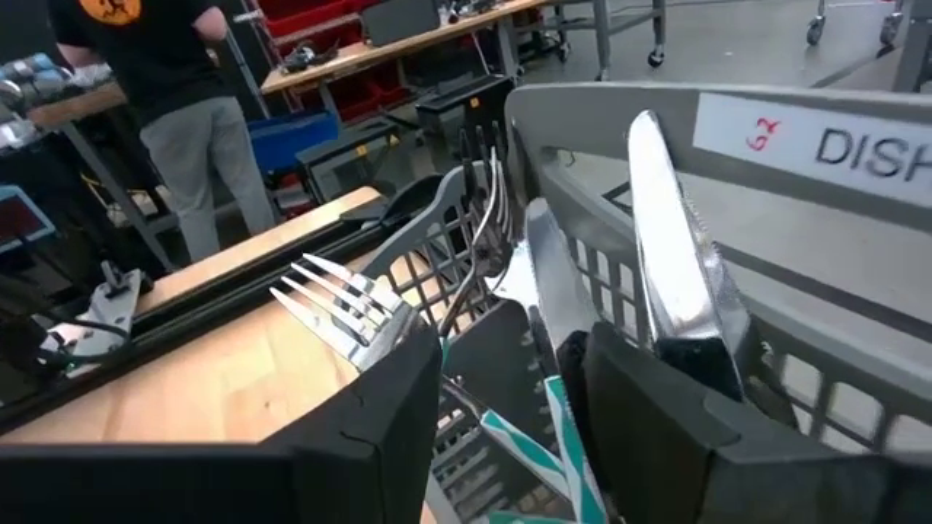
delta to the knife at <663, 249> (gripper frame): Right by 3.1 centimeters, up by 2.4 centimeters, back by 0.2 centimeters.
gap fingertips the forks at <342, 315>: 8.5 centimeters.
